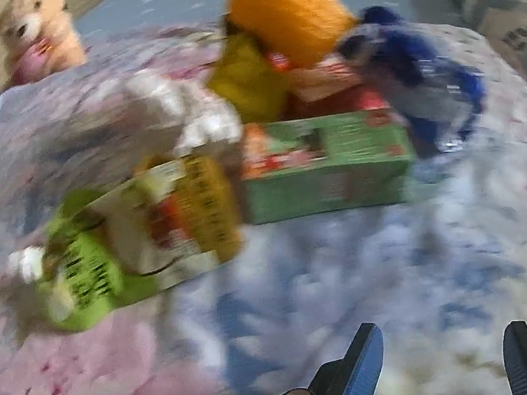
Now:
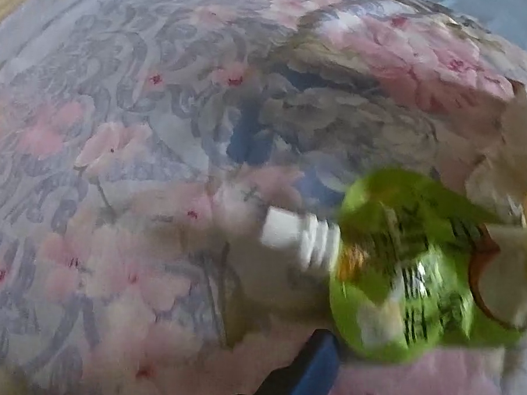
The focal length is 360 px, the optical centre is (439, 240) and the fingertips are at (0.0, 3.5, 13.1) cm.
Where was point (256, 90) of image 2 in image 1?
[38, 179]
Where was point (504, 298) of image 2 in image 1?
[131, 252]
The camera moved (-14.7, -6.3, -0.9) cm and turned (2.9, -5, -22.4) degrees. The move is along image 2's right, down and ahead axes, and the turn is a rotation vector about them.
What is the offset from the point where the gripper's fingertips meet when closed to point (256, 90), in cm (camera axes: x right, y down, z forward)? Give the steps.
In image 1: (38, 179)
Lens distortion: too large to triangulate
Depth ≈ 17.3 cm
Right of the camera ≈ -10.4 cm
Down from the camera ≈ -8.5 cm
Offset = (right, down, depth) - fingertips = (-10.4, -8.5, 17.3) - (0.0, 3.5, 13.1) = (-10.4, -12.0, 4.2) cm
Would the fingertips close on that exact spot? no
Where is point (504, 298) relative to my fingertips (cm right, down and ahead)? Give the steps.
In image 1: (131, 252)
Lens distortion: too large to triangulate
Depth ≈ 13.9 cm
Right of the camera = (x - centre x) · depth / focal length = (504 - 439) · 13.9 / 360 = 2.5 cm
Down from the camera = (y - centre y) · depth / focal length = (298 - 240) · 13.9 / 360 = 2.2 cm
Offset = (right, down, depth) - fingertips = (2.5, 2.2, 13.9) - (0.0, 3.5, 13.1) = (2.5, -1.3, 0.8) cm
Would the fingertips close on that exact spot? maybe
